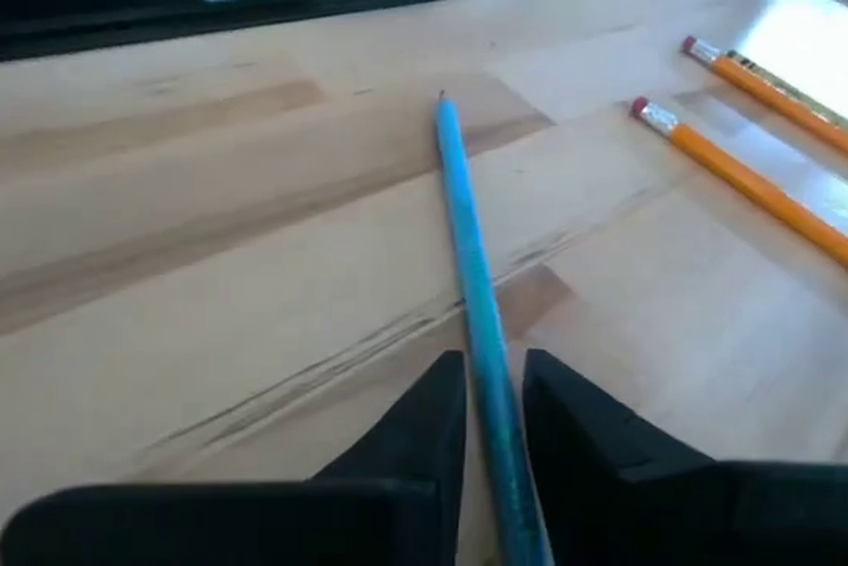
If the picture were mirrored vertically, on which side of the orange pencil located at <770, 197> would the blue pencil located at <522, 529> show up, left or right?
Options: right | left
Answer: left
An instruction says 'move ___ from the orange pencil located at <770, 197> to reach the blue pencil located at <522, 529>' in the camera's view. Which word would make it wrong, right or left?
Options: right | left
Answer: right
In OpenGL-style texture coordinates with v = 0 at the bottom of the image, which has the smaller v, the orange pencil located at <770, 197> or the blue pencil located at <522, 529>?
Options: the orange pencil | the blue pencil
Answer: the blue pencil
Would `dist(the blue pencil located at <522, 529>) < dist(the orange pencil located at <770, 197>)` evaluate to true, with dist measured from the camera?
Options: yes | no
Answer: yes
